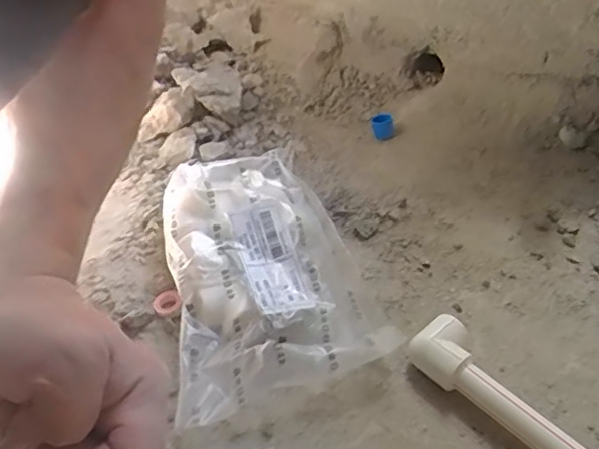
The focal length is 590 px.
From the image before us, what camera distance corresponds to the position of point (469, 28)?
0.637 meters

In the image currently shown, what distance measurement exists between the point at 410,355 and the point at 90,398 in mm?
218

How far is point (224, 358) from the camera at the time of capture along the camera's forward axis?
39.9 cm

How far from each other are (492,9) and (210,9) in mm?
349

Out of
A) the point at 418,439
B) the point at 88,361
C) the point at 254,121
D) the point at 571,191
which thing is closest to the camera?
the point at 88,361

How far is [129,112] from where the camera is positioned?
0.357 meters

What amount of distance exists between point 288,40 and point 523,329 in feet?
1.461

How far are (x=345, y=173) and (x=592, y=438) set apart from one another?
0.327 metres

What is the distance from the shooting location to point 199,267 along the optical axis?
442mm

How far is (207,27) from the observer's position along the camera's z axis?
2.353 ft

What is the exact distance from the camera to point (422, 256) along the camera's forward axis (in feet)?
1.633

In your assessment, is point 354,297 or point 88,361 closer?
point 88,361

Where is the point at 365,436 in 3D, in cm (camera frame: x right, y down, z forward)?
(4.3, 13.6, 37.6)

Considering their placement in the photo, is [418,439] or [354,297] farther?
[354,297]

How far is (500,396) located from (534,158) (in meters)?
0.315

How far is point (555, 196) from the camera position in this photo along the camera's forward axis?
0.552 metres

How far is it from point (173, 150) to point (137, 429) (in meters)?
0.340

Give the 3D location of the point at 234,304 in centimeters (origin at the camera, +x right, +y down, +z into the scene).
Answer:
(-4.6, 5.6, 42.5)

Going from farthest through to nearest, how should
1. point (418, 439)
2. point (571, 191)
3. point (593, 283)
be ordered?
point (571, 191) → point (593, 283) → point (418, 439)

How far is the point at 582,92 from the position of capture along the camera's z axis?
62.1 centimetres

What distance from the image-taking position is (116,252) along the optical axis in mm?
497

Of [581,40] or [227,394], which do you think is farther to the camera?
[581,40]

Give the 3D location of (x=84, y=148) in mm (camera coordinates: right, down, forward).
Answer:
(-116, -41, 334)
